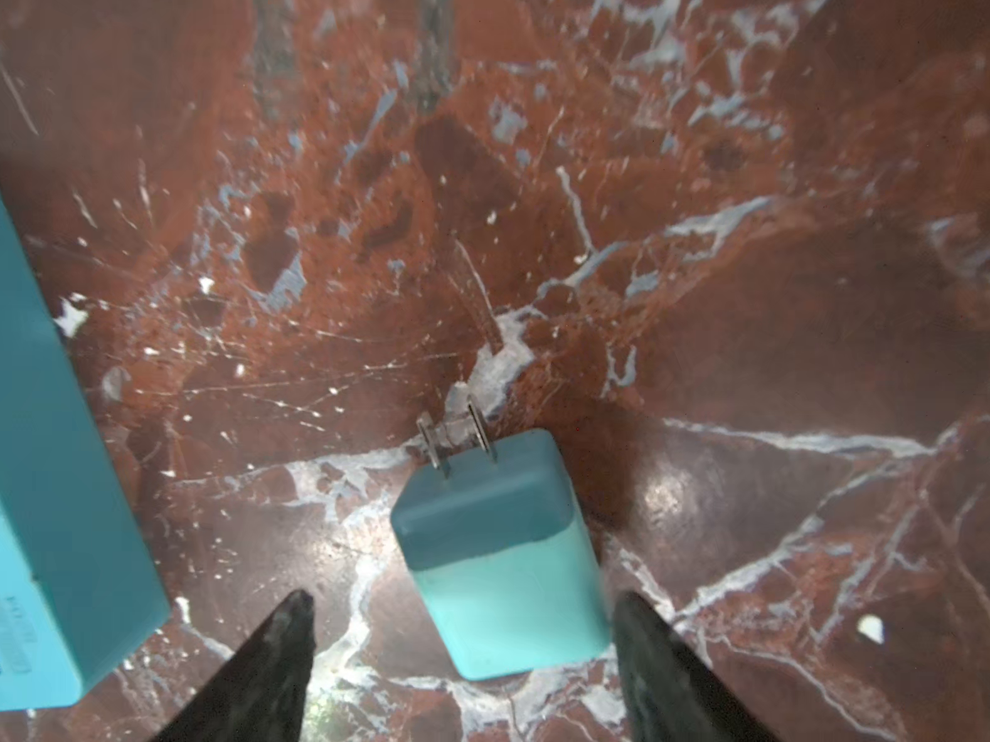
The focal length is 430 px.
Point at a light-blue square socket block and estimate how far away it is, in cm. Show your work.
Position in the image: (488, 526)
Edges: (419, 590), (587, 535)
Apparent size = √((587 − 419)² + (590 − 535)²) = 177 px
True size ≈ 4.0 cm
Distance = focal length × true size / apparent size = 430 × 4.0 / 177 = 9.7 cm
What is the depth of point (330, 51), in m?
0.104
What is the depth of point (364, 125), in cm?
10.6
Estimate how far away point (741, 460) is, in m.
0.106
